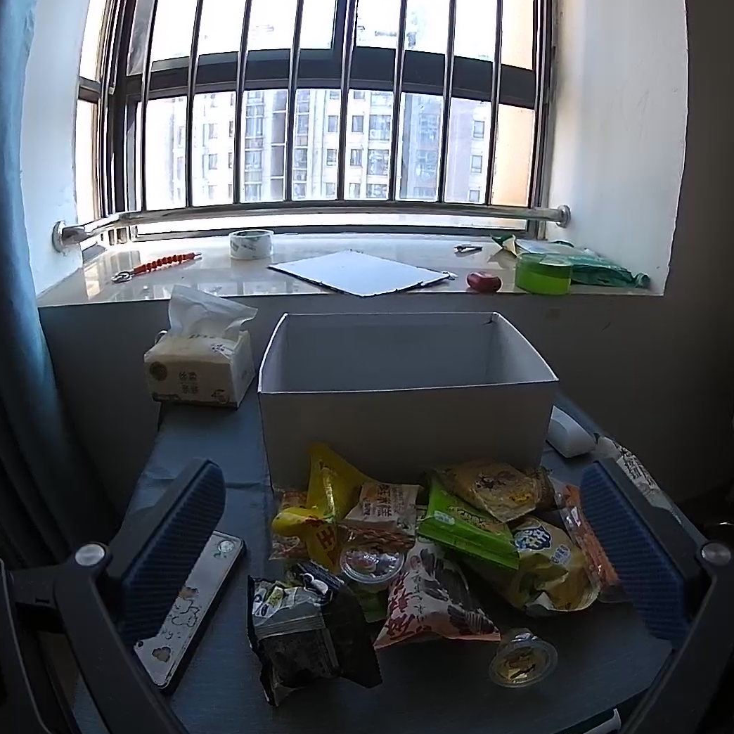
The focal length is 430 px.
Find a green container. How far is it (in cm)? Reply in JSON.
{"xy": [540, 273], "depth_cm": 69.4}
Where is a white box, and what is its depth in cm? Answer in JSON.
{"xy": [407, 394], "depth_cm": 39.0}
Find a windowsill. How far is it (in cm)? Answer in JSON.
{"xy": [216, 273], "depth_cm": 72.9}
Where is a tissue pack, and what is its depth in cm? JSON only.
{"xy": [200, 361], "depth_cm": 51.2}
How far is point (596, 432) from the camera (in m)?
0.534
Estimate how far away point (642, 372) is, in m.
0.831
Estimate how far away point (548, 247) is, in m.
1.001
